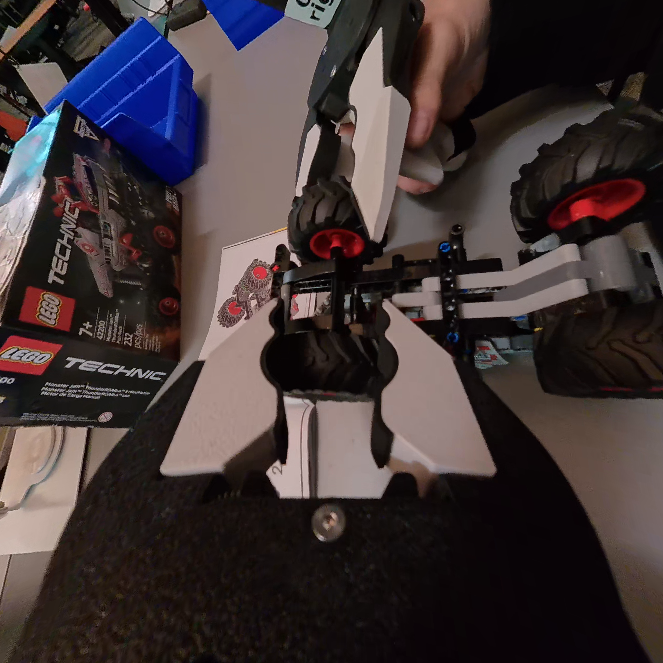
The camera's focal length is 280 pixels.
If you measured straight from pixel <531, 373> to pixel <624, 439> with a ruler, what would you get?
a) 24 millimetres
b) 52 millimetres
b
Relative to the camera, is pixel <42, 207> farther off than pixel <531, 373>?
a) No
b) Yes
b
Which is nearer to us in this shot, pixel <476, 149> or pixel <624, 439>?
a) pixel <476, 149>
b) pixel <624, 439>
b
Tell me how far into the scene pixel <352, 450> sits, measured from the camera.
a) 210 millimetres
b) 126 millimetres
a
distance from camera to pixel <171, 198>?
a) 192 millimetres
b) 386 millimetres
c) 96 millimetres
b
Need depth of pixel <222, 345> from the camera.
a) 188 millimetres
b) 667 millimetres
c) 354 millimetres
d) 100 millimetres
d
